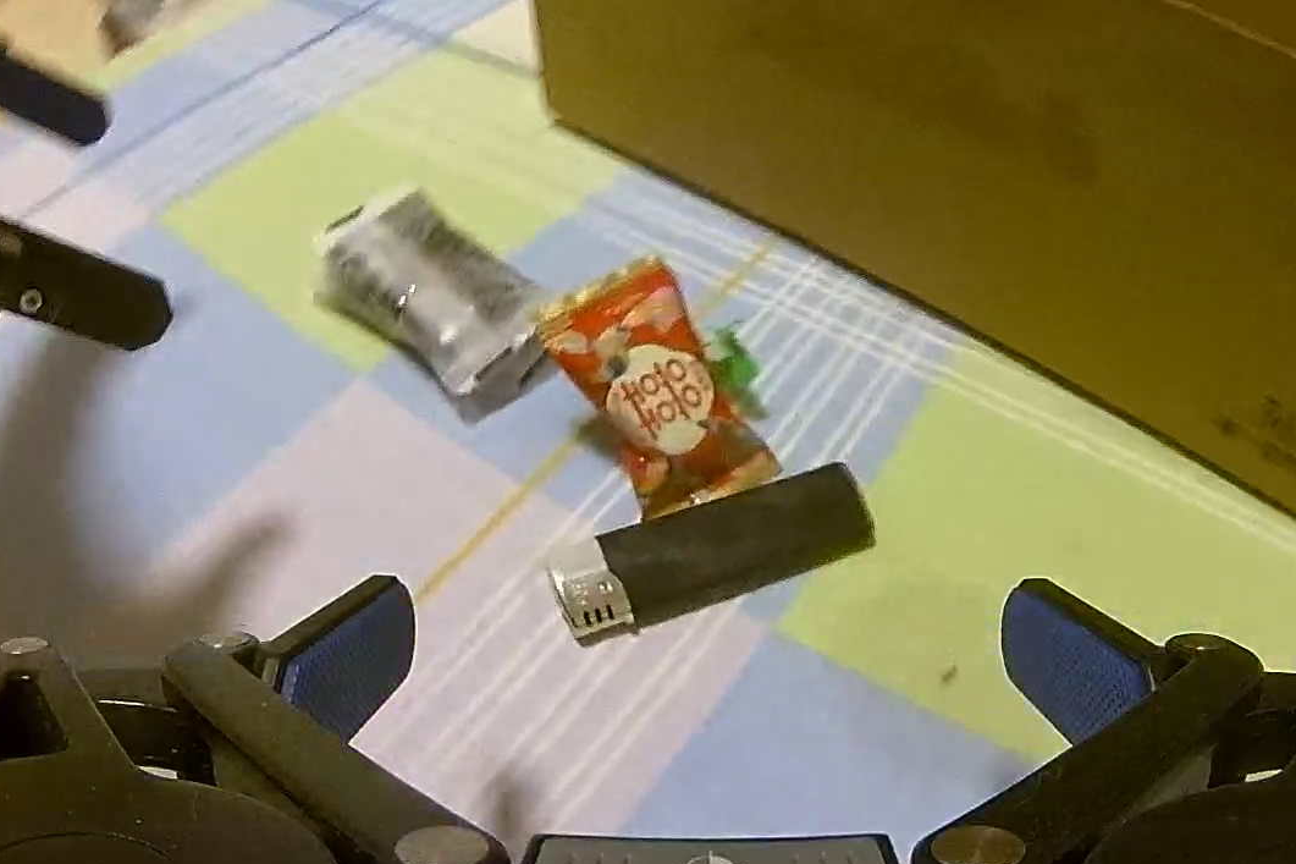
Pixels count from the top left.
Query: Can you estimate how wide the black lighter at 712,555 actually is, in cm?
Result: 2.5 centimetres
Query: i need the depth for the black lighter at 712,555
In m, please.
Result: 0.220 metres
